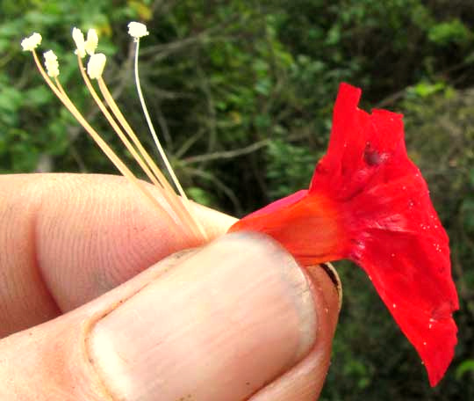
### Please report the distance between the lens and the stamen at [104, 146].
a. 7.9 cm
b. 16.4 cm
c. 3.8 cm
a

